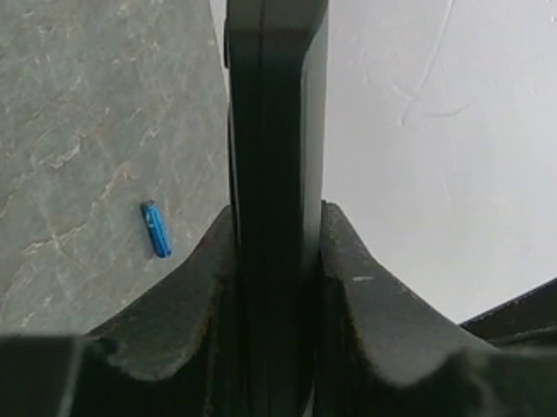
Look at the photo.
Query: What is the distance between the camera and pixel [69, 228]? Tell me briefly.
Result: Pixel [69, 228] lies at roughly 0.372 m from the camera.
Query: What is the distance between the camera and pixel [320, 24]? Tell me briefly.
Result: Pixel [320, 24] lies at roughly 0.085 m from the camera.
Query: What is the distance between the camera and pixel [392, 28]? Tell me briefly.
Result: Pixel [392, 28] lies at roughly 0.732 m from the camera.
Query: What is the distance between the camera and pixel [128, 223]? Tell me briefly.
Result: Pixel [128, 223] lies at roughly 0.449 m from the camera.
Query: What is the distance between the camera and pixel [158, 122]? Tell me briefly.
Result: Pixel [158, 122] lies at roughly 0.523 m from the camera.
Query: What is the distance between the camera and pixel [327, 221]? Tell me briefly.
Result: Pixel [327, 221] lies at roughly 0.141 m from the camera.
